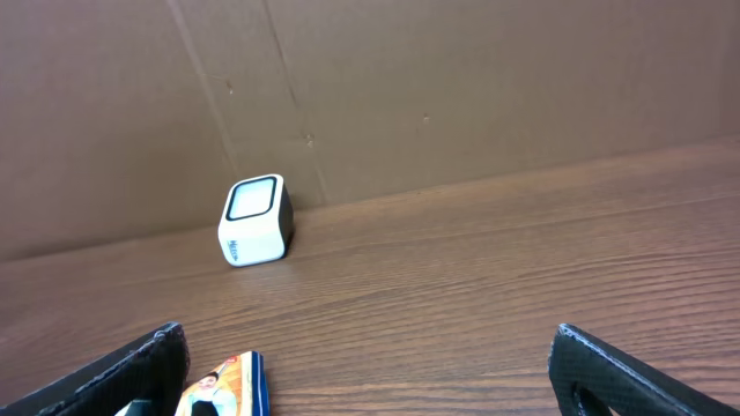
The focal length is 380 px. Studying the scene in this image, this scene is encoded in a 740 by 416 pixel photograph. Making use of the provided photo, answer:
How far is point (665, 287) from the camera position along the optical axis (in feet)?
1.06

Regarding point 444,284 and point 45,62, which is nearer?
point 444,284

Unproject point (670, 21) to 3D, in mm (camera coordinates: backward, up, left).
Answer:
(-493, 246, -402)

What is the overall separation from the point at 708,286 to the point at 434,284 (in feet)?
0.77

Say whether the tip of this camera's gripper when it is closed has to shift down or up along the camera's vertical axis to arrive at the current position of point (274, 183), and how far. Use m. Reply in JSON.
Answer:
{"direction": "up", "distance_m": 0.070}

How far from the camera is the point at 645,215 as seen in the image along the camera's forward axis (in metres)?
0.42

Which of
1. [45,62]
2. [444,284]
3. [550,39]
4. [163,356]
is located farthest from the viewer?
[45,62]

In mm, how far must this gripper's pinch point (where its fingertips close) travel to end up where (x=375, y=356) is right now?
255

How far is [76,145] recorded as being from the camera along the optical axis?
677 mm

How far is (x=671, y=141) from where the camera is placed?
0.56m

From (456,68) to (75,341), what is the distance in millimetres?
626

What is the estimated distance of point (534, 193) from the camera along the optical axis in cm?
53.0

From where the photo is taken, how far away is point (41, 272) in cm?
70.6

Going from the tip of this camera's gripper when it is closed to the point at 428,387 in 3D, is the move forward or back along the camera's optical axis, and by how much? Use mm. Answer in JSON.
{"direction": "forward", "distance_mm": 196}

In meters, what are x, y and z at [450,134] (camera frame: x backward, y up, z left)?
(-0.593, 0.114, -0.132)

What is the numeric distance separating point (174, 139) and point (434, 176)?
45.4 cm

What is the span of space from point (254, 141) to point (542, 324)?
51.0 centimetres

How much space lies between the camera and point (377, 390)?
29.9 centimetres

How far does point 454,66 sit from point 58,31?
62.3cm

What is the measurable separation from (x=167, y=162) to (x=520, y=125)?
0.61m

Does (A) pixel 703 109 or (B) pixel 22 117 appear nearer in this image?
(A) pixel 703 109

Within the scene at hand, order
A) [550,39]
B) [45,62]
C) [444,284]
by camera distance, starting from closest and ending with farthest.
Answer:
[444,284] < [550,39] < [45,62]

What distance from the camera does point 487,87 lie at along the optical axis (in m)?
0.56

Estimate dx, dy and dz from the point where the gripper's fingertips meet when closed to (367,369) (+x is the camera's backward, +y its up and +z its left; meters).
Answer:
(-0.226, -0.105, -0.001)

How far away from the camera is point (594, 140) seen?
0.57 metres

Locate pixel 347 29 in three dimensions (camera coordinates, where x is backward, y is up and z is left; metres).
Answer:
(-0.541, 0.256, 0.028)

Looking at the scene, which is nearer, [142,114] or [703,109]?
[703,109]
